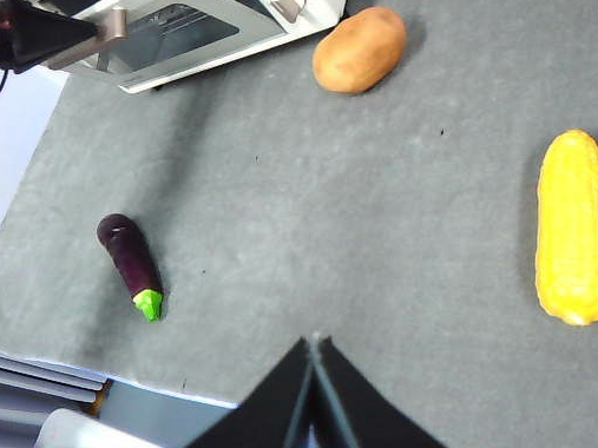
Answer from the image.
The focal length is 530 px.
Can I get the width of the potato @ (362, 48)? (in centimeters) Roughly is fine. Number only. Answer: 6
